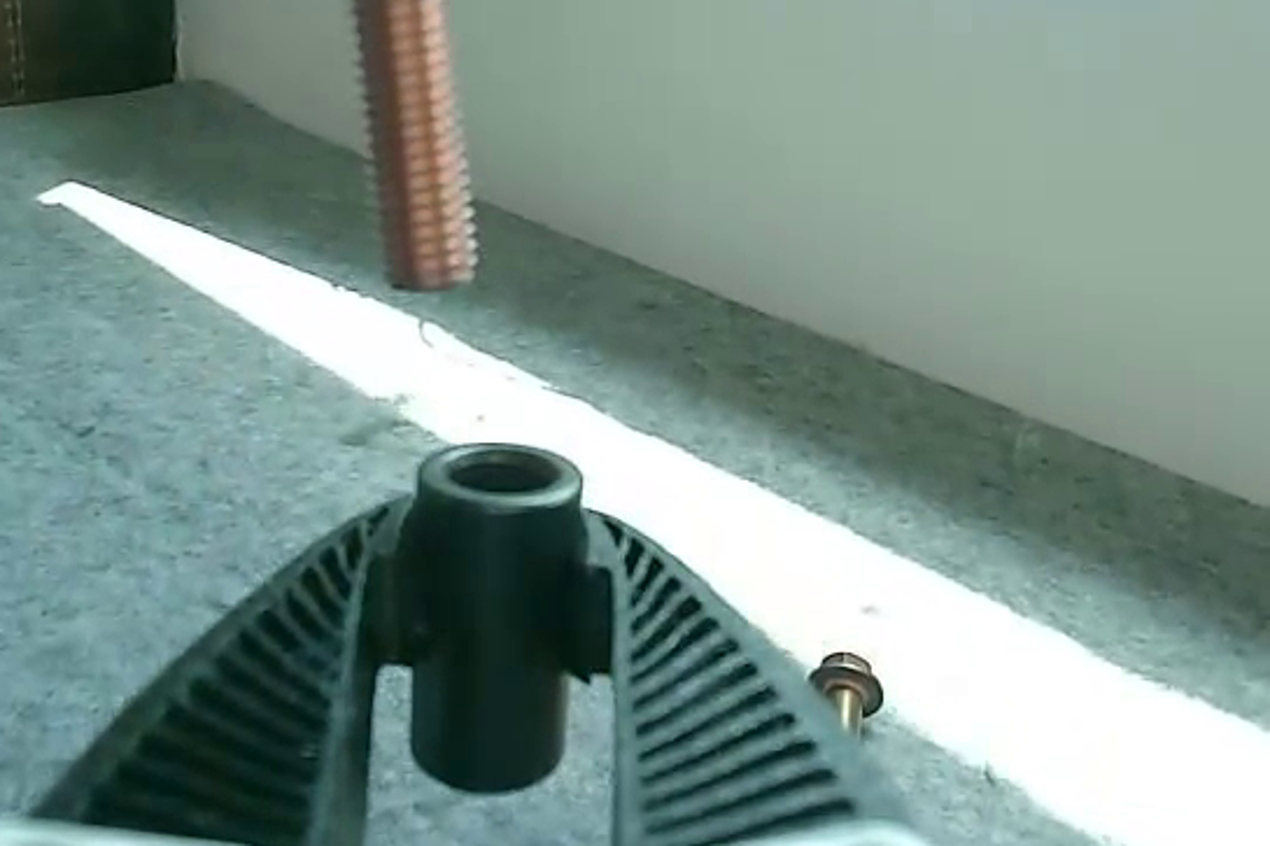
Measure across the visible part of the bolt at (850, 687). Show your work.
Physical size ≈ 1.9 cm
Endpoints: (827, 656), (870, 714)
Size in the image = sqrt((870 - 827)^2 + (714 - 656)^2) = 72 px
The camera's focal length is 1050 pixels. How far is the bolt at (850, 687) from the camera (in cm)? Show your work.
Distance = focal length * physical size / size in the image = 1050 * 1.9 / 72 = 27.7 cm
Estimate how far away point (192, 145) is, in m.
0.639
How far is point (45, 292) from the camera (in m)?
0.459
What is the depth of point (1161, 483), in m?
0.425
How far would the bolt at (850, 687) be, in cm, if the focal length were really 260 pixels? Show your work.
Distance = focal length * physical size / size in the image = 260 * 1.9 / 72 = 6.9 cm
